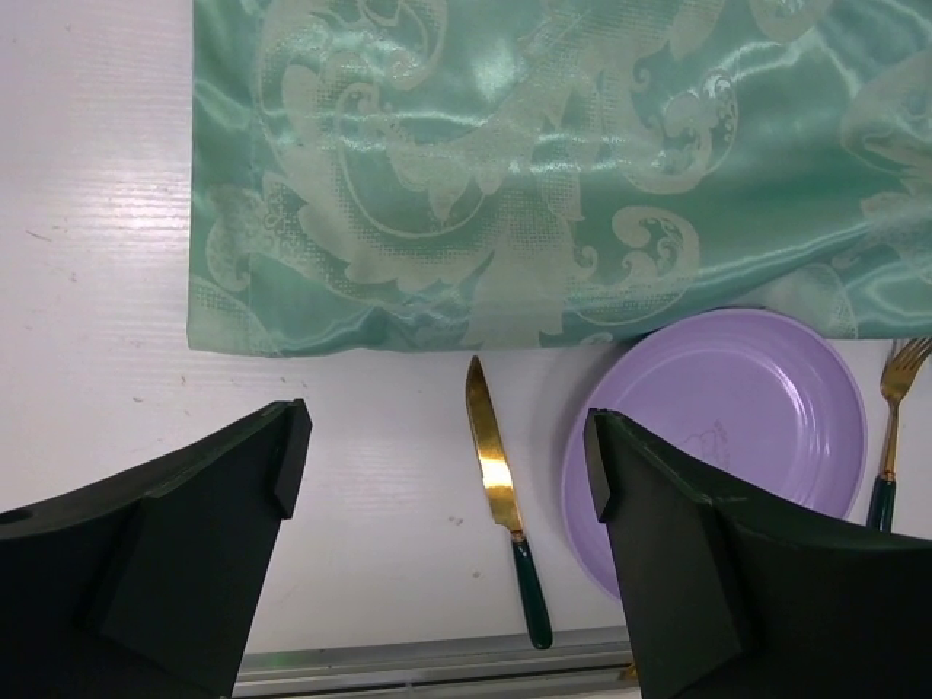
In a selfie-style mirrored version of this photo, is the plate located at (720, 437) on the right side?
A: yes B: no
B
If the plate located at (720, 437) swapped spots with whatever lies at the centre of the frame, would the centre item head left or right?
A: left B: right
B
